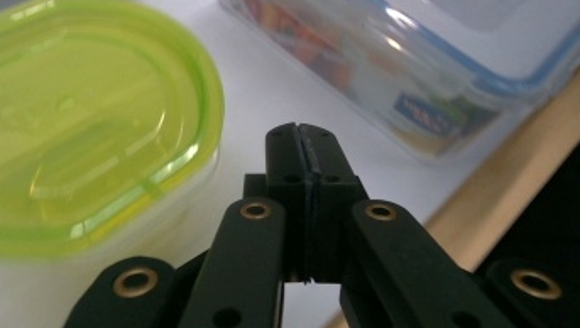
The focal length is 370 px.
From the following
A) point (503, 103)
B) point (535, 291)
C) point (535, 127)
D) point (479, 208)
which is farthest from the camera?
point (535, 127)

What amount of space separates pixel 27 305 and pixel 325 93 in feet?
0.578

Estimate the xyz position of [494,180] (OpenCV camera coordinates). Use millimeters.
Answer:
(110, 9, 203)

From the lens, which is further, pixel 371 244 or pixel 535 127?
pixel 535 127

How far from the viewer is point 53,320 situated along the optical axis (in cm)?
13.7

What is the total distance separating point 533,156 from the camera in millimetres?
217

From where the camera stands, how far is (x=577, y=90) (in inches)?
9.96

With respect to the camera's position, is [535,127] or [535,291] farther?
[535,127]

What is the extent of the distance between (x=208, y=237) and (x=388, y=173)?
0.097 m

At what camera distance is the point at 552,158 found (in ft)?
0.717

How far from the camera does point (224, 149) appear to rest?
0.617 feet

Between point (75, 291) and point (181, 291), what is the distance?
10.9cm

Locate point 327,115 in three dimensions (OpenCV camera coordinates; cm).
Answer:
(2.1, -2.7, 20.9)

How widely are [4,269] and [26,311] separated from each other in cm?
2.1

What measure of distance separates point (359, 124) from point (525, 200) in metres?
0.096

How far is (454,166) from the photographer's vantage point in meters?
0.204

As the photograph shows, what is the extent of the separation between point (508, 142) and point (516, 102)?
8.1cm

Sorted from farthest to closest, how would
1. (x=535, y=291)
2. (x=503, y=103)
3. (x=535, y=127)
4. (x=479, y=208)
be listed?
(x=535, y=127), (x=479, y=208), (x=503, y=103), (x=535, y=291)

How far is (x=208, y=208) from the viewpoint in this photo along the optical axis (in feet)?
0.557

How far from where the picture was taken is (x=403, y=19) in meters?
0.158

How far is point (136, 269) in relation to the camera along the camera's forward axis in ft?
0.206

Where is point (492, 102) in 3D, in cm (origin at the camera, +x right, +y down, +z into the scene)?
(8.2, -2.5, 15.3)
